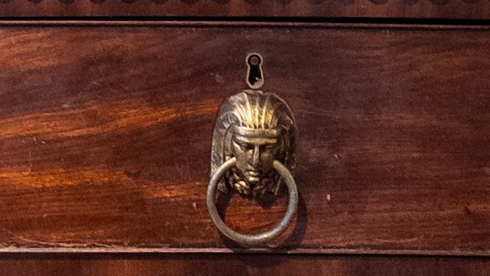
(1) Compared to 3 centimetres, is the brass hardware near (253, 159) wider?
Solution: Yes.
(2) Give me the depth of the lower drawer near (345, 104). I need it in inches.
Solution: About 37.8 inches.
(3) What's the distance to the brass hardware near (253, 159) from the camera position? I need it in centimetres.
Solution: About 93.9 centimetres.
